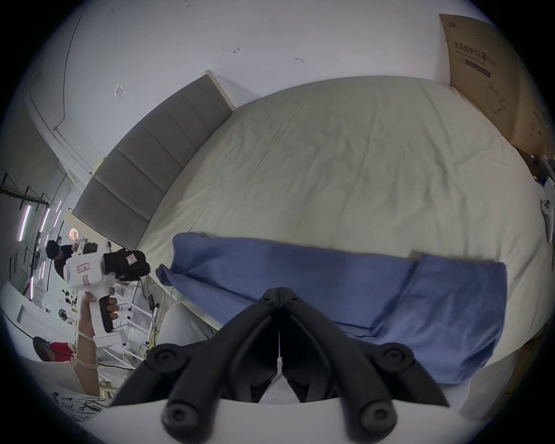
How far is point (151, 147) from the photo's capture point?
1.854 ft

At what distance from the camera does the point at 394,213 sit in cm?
21.8

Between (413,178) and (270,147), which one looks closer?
(413,178)

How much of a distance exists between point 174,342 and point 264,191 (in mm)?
377

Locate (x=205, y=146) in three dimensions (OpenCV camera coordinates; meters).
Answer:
(-0.379, -0.395, 0.749)

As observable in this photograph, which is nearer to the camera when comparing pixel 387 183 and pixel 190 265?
pixel 387 183

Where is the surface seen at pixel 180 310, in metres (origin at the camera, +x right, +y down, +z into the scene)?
(-0.210, 0.190, 0.281)

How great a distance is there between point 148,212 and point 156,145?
12.51 inches

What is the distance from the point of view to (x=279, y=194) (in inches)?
13.30

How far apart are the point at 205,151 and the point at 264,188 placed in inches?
21.24

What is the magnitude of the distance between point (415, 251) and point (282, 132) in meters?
0.480

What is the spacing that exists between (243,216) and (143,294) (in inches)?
62.24

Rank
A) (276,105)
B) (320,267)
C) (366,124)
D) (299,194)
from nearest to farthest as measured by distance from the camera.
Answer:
(320,267), (299,194), (366,124), (276,105)

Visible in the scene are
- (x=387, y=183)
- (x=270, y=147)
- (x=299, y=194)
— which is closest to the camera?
(x=387, y=183)

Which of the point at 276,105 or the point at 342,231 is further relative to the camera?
the point at 276,105

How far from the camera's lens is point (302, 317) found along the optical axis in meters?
0.072

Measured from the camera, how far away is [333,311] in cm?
18.3

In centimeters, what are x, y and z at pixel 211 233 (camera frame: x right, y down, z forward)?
(-15.4, 2.6, 36.4)

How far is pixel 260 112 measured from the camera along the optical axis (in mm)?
687

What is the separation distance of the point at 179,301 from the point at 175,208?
0.351m

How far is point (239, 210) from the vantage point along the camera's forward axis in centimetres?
36.5

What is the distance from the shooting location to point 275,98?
74.7cm

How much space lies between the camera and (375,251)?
8.14 inches
